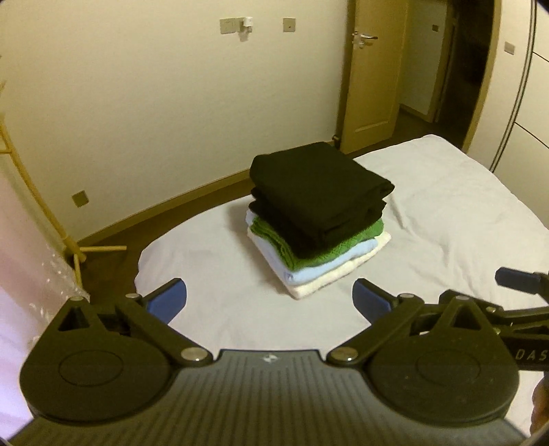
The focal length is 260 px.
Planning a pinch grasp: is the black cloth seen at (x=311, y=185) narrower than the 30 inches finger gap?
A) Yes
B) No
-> A) Yes
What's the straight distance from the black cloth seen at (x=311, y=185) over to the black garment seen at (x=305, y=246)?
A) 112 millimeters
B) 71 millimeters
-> A) 112 millimeters
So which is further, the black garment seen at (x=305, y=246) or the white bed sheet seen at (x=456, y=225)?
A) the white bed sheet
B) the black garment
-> A) the white bed sheet
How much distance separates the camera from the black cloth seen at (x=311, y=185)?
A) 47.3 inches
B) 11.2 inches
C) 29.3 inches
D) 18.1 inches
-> D) 18.1 inches
